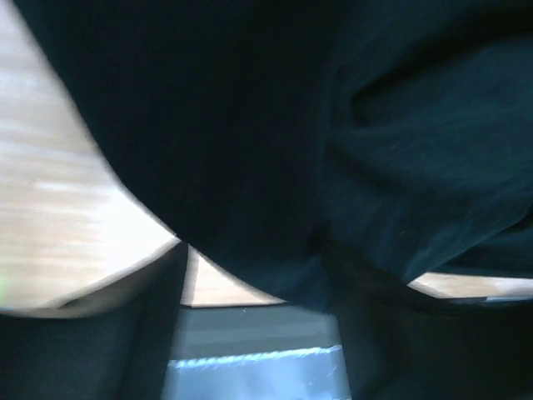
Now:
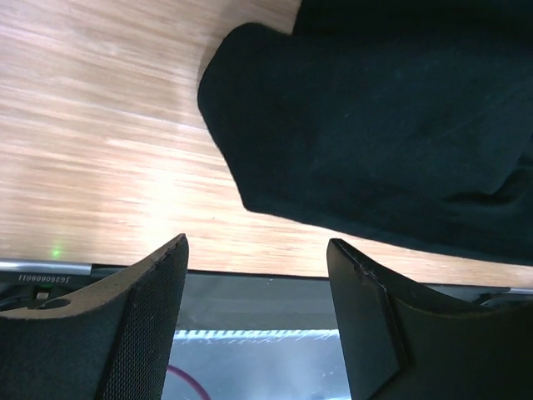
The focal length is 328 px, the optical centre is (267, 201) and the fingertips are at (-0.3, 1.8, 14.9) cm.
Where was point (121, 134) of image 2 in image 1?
[50, 178]
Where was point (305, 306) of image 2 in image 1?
[282, 330]
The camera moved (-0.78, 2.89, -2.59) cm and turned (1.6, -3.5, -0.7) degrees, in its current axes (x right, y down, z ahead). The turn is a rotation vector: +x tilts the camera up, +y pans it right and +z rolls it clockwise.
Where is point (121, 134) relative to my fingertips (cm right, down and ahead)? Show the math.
Match in image 1: (50, 178)
Lens distortion: small
Corrected for the turn = (50, 178) rotated by (-1.6, 3.5, 0.7) degrees = (78, 185)
Parallax in y = 185 − 134 = 51 px
Pixels from centre = 185 − 201 = -16 px
Depth = (focal length × move down − pixels from centre × move ahead) ÷ parallax = (328 × 2.89 − (-16) × (-2.59)) ÷ 51 = (947.92 − 41.44) ÷ 51 = 906.48 ÷ 51 = 17.8 cm
Right of the camera = (x − centre x) × depth ÷ focal length = (121 − 267) × 17.8 ÷ 328 = -7.9 cm
Down from the camera = (y − centre y) × depth ÷ focal length = (134 − 201) × 17.8 ÷ 328 = -3.6 cm
Offset = (right, down, depth) − fingertips = (-7.9, -3.6, 17.8) − (-0.3, 1.8, 14.9) = (-7.6, -5.4, 2.9) cm
Between the fingers? no
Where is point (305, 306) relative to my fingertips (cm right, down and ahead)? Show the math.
Match in image 1: (282, 330)
Lens distortion: small
Corrected for the turn = (282, 330) rotated by (-1.6, 3.5, 0.7) degrees = (301, 342)
Parallax in y = 342 − 306 = 36 px
Pixels from centre = 342 − 201 = 141 px
Depth = (focal length × move down − pixels from centre × move ahead) ÷ parallax = (328 × 2.89 − 141 × (-2.59)) ÷ 36 = (947.92 − (-365.19)) ÷ 36 = 1313.11 ÷ 36 = 36.5 cm
Right of the camera = (x − centre x) × depth ÷ focal length = (305 − 267) × 36.5 ÷ 328 = 4.2 cm
Down from the camera = (y − centre y) × depth ÷ focal length = (306 − 201) × 36.5 ÷ 328 = 11.7 cm
Offset = (right, down, depth) − fingertips = (4.2, 11.7, 36.5) − (-0.3, 1.8, 14.9) = (4.5, 9.9, 21.6) cm
Between the fingers? no
